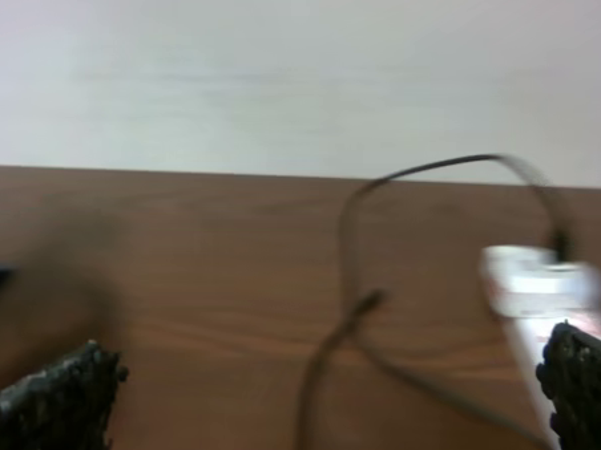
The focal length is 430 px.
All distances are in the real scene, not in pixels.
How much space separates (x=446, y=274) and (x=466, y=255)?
0.043 m

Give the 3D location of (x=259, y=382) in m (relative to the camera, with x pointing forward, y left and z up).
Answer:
(0.311, 0.029, -0.113)

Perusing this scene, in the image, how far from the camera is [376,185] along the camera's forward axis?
1.959 ft

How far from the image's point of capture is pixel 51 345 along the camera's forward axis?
1.147ft

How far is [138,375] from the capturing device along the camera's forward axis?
0.321 m

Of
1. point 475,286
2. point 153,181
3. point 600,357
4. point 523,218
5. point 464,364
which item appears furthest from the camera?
point 153,181

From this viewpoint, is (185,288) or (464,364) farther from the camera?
(185,288)

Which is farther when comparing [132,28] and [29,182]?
[29,182]

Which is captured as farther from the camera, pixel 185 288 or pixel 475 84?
pixel 475 84

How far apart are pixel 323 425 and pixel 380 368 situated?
0.208 ft

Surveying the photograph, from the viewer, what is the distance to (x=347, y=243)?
469 millimetres

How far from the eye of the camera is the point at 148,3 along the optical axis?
0.549 metres

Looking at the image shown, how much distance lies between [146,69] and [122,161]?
149mm

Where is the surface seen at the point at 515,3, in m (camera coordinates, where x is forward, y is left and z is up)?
(0.488, -0.251, 0.260)

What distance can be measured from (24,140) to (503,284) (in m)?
0.700

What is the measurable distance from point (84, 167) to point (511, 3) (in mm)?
632

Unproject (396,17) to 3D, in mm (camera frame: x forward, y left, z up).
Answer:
(514, -117, 252)

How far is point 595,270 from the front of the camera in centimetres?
41.6

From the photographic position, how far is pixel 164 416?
0.290 metres

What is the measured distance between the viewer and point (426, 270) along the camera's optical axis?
42.3 centimetres

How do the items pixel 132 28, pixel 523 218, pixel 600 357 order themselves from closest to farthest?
pixel 600 357 < pixel 523 218 < pixel 132 28

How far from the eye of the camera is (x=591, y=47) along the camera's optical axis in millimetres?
496

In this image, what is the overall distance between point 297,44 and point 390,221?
0.832ft
